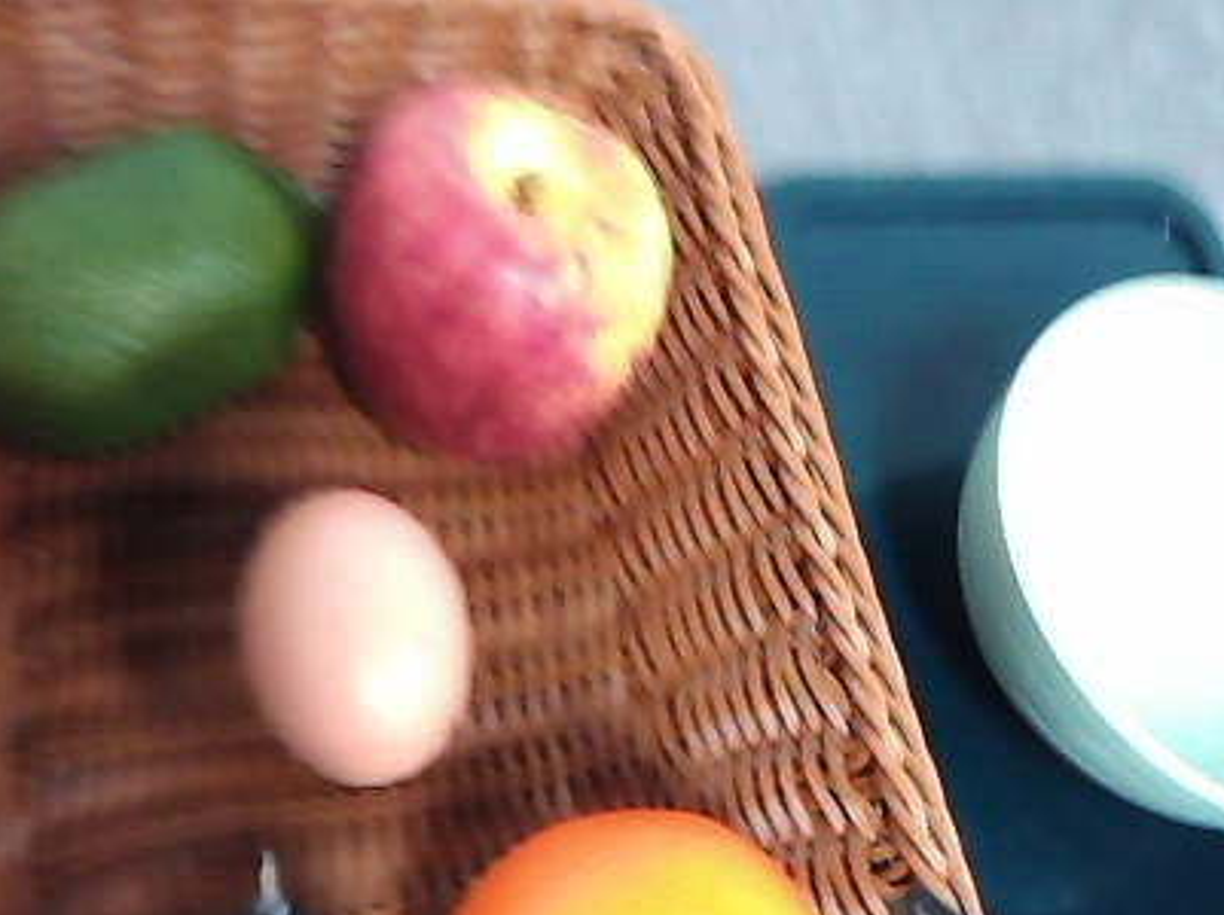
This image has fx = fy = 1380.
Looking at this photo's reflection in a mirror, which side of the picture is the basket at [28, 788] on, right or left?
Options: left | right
right
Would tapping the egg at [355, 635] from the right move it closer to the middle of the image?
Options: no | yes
no
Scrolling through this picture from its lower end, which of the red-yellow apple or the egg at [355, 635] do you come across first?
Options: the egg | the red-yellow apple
the egg
